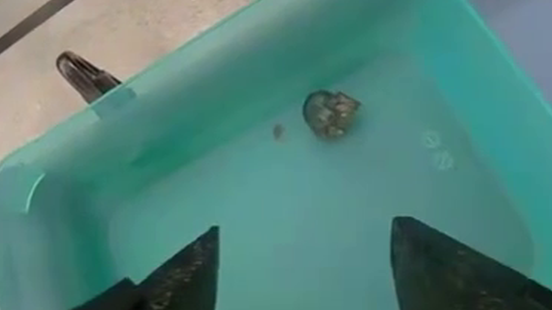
Next: the spot at (306, 67) or the spot at (51, 18), which is closer to the camera?
Answer:
spot at (306, 67)
what depth is the spot at (89, 307) at
(in centimeters) A rough figure will do. Leave out the unit.
Answer:
6
I need to know which is nearer the camera, the spot at (156, 76) or the small dark trinket at pixel (331, 111).
Answer:
spot at (156, 76)
how much farther is the spot at (126, 22) compared to the spot at (217, 88)
(in centimeters) A rough figure will do. Leave out the unit.
Answer:
114
